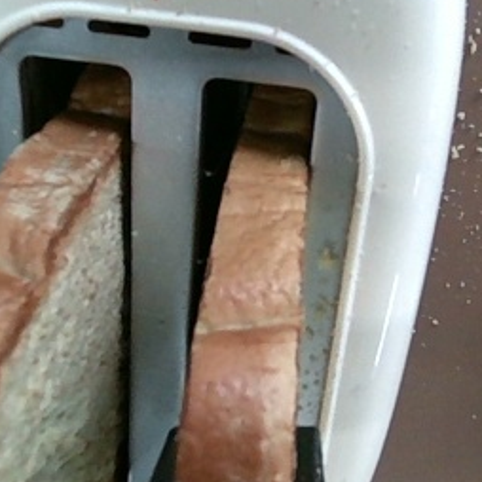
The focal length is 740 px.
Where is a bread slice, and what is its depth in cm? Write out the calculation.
Position in the image: (238, 416)
Endpoints: (190, 360), (296, 368)
Apparent size = √((296 − 190)² + (368 − 360)²) = 106 px
True size ≈ 1.7 cm
Distance = focal length × true size ÷ apparent size = 740 × 1.7 ÷ 106 = 11.9 cm
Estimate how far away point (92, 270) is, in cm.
16.0
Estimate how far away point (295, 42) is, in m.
0.15
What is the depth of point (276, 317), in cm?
12.7
